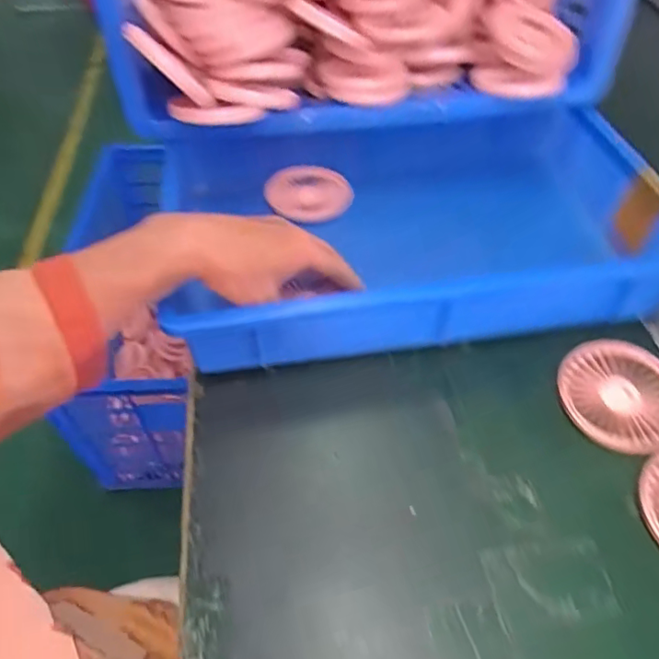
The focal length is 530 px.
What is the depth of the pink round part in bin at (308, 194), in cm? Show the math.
Endpoints: (264, 194), (354, 194)
Real size ≈ 9.8 cm
Size in pixels = 354 - 264 = 90 px
Distance = focal length · real size / size in pixels = 530 · 9.8 / 90 = 57.7 cm
